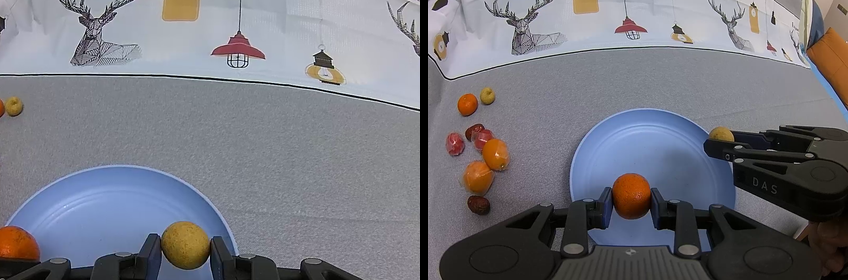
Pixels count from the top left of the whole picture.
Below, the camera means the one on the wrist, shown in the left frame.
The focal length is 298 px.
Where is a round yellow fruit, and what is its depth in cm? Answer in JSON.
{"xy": [186, 245], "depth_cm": 13.4}
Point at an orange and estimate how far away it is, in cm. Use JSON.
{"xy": [13, 243], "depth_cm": 15.5}
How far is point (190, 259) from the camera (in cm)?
13.3
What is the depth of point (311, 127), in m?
0.329
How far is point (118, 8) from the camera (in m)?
0.459
